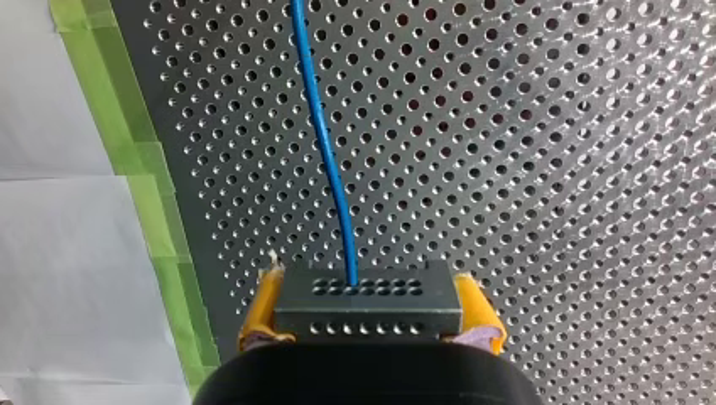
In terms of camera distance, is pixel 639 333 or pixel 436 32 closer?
pixel 436 32

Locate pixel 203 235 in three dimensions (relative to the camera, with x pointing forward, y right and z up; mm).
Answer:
(458, -141, -17)

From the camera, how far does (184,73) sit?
1.312 ft

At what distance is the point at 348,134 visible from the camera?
401 mm

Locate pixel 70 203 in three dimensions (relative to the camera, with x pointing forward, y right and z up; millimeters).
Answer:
(468, -266, 12)

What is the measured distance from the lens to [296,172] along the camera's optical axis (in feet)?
1.389

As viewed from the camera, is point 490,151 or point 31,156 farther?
point 31,156

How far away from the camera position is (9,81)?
0.426 metres

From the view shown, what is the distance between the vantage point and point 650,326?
0.434 metres

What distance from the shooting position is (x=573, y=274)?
42.4cm

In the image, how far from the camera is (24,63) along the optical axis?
0.417m

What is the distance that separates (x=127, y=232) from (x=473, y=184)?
12.37 inches

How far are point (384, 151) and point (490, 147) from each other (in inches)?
3.23

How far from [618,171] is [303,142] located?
24.3 cm

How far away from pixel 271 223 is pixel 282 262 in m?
0.039

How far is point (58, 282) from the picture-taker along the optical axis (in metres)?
0.517

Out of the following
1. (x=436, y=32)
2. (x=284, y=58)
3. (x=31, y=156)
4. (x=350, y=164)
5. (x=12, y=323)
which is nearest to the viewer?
(x=436, y=32)
